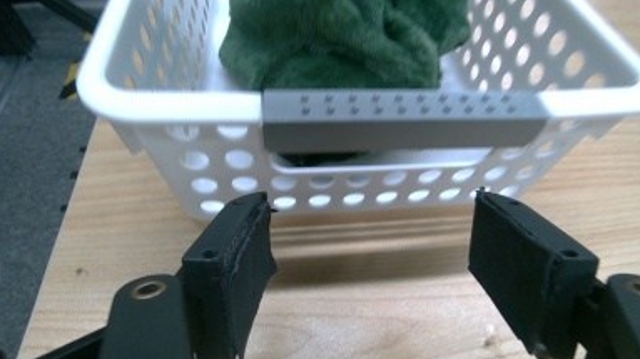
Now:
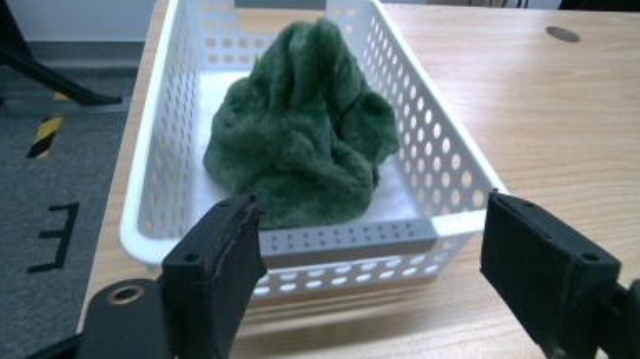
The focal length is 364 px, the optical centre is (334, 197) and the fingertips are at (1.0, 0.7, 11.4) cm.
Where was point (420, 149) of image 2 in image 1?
[496, 42]
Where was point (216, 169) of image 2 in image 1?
[233, 58]
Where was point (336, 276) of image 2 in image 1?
[384, 189]
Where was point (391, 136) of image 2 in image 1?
[462, 16]
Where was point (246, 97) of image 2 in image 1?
out of view
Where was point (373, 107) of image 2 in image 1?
out of view
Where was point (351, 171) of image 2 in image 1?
[411, 50]
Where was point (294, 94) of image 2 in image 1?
out of view
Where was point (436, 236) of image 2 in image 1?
[548, 116]
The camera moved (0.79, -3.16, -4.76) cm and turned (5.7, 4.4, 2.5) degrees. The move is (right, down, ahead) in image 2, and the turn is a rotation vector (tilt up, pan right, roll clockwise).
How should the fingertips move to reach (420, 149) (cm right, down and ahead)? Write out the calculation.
Match in image 1: (496, 42)
Lens distortion: small
With the camera's turn undone = (496, 42) rotated by (-5.7, -4.4, -2.5) degrees = (453, 81)
Shift in y = 81 − 149 = -68 px
Pixels from centre = 81 − 197 = -116 px
Depth = (focal length × move down − pixels from centre × move ahead) / shift = (364 × (-3.16) − (-116) × (-4.76)) / (-68) = (-1150.24 − 552.16) / (-68) = -1702.4 / (-68) = 25.0 cm
Right of the camera = (x − centre x) × depth / focal length = (420 − 334) × 25.0 / 364 = 5.9 cm
Down from the camera = (y − centre y) × depth / focal length = (149 − 197) × 25.0 / 364 = -3.3 cm
Offset = (right, down, depth) − fingertips = (5.9, -3.3, 25.0) − (1.0, 0.7, 11.4) = (4.9, -4.0, 13.6) cm
Is that point where the fingertips would close? no
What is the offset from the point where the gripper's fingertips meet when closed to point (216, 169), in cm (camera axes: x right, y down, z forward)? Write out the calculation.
Match in image 1: (233, 58)
Lens distortion: small
With the camera's turn undone = (233, 58) rotated by (-5.7, -4.4, -2.5) degrees = (201, 100)
Shift in y = 100 − 169 = -69 px
Pixels from centre = 100 − 197 = -97 px
Depth = (focal length × move down − pixels from centre × move ahead) / shift = (364 × (-3.16) − (-97) × (-4.76)) / (-69) = (-1150.24 − 461.72) / (-69) = -1611.96 / (-69) = 23.4 cm
Right of the camera = (x − centre x) × depth / focal length = (216 − 334) × 23.4 / 364 = -7.6 cm
Down from the camera = (y − centre y) × depth / focal length = (169 − 197) × 23.4 / 364 = -1.8 cm
Offset = (right, down, depth) − fingertips = (-7.6, -1.8, 23.4) − (1.0, 0.7, 11.4) = (-8.6, -2.5, 12.0) cm
Is that point where the fingertips would close? no
